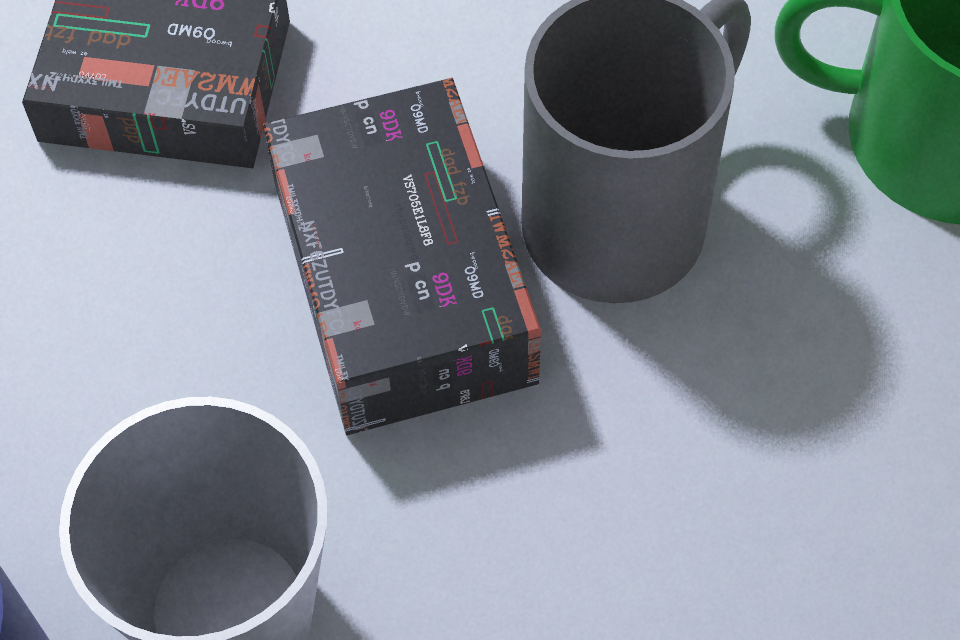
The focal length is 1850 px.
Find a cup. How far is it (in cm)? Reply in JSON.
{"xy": [197, 525], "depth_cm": 65.0}
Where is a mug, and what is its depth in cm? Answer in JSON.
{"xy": [627, 103], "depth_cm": 71.3}
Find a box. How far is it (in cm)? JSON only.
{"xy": [403, 256], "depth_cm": 67.0}
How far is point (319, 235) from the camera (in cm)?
67.5
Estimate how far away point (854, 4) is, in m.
0.685
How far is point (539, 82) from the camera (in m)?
0.668
